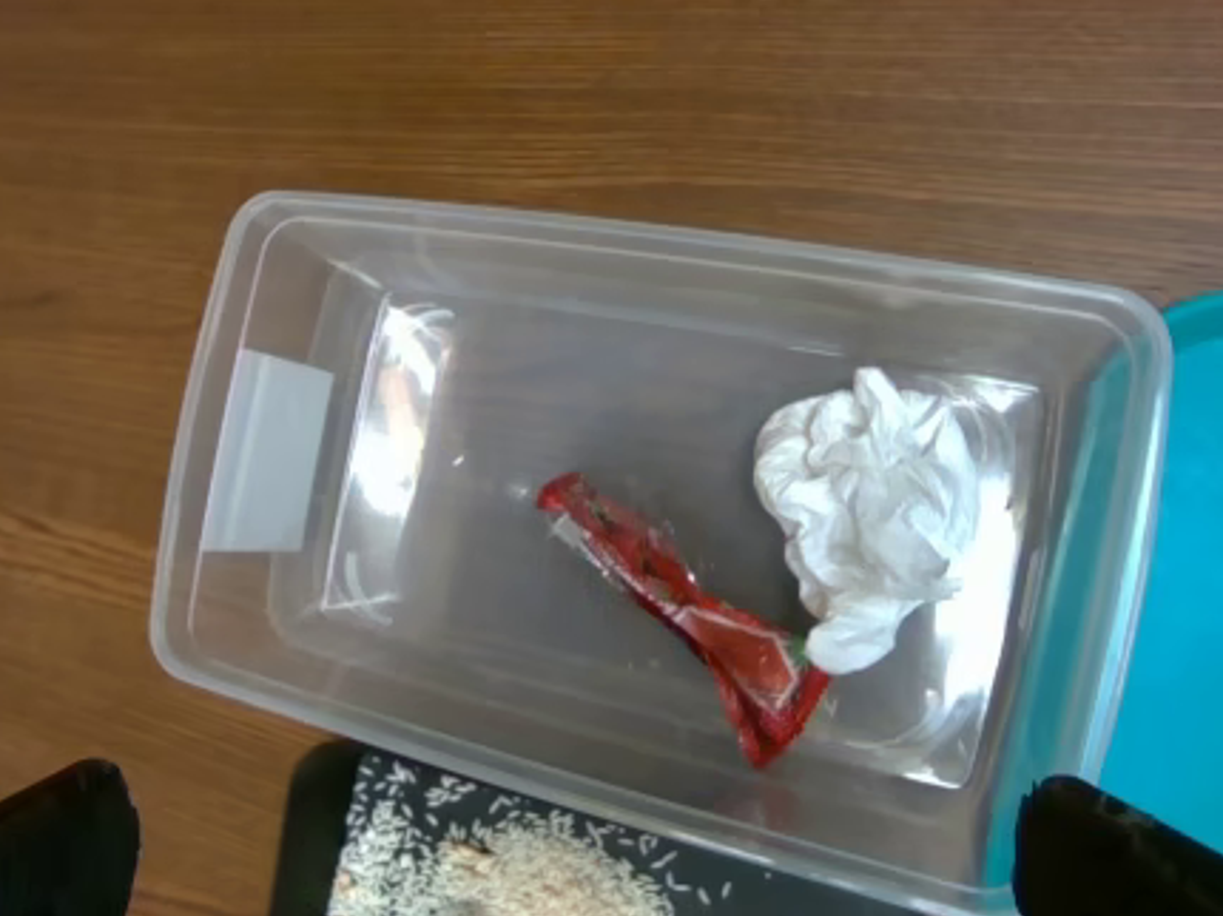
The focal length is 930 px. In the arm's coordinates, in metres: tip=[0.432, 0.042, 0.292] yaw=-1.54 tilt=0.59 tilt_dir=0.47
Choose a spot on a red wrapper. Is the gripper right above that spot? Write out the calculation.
Red wrapper: at (769, 684)
Spot straight below the gripper: (769, 626)
Offset right in the image ≈ -0.001 m
Offset up in the image ≈ -0.023 m
Image right, in the arm's axes = (cos(yaw), sin(yaw)) = (cos(-1.54), sin(-1.54)) = (0.031, -1.000)
Image up, in the arm's axes = (-sin(yaw), cos(yaw)) = (1.000, 0.031)
Move = offset right × image right + offset up × image up = -0.001 × (0.031, -1.000) + (-0.023) × (1.000, 0.031) = (-0.023, 0.000) m
Goal = tip + move = (0.432, 0.042) + (-0.023, 0.000) = (0.409, 0.042) m
Distance to move = √((-0.023)² + 0.000²) = 0.023 m
Lined up (within 0.02 m)? 0.023 ≥ 0.02, so no
